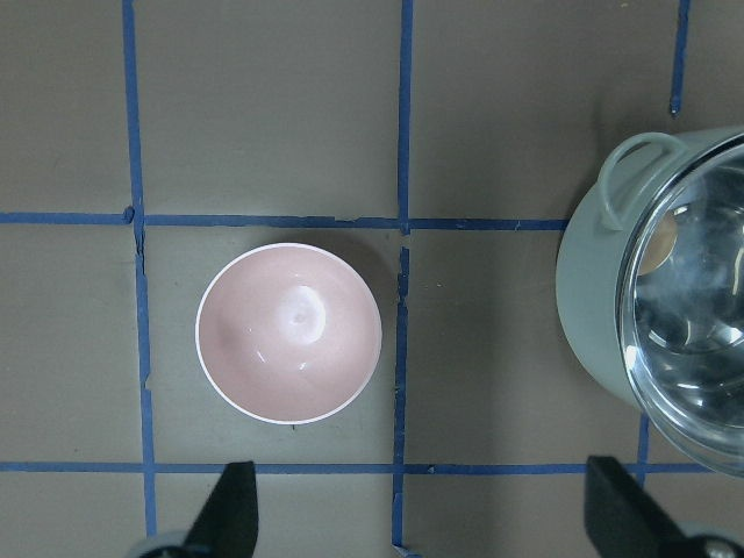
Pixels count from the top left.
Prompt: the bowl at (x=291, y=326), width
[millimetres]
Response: 150 millimetres

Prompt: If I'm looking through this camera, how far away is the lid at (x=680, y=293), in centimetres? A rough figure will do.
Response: 47 centimetres

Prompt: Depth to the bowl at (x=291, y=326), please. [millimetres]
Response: 491 millimetres

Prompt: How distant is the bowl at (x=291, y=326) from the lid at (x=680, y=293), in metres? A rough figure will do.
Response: 0.34 metres

